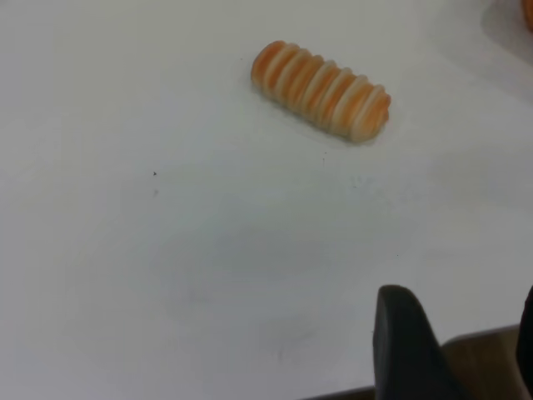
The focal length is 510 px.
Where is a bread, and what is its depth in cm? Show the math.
Location: (339, 100)
Edge pixels: (256, 58), (384, 123)
Span in pixels = sqrt((384 - 256)^2 + (123 - 58)^2) = 144 px
Physical span ≈ 14.5 cm
Distance = focal length * physical span / span in pixels = 510 * 14.5 / 144 = 51.4 cm
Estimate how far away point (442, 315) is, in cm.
43.0
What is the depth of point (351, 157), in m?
0.50
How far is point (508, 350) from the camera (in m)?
0.42
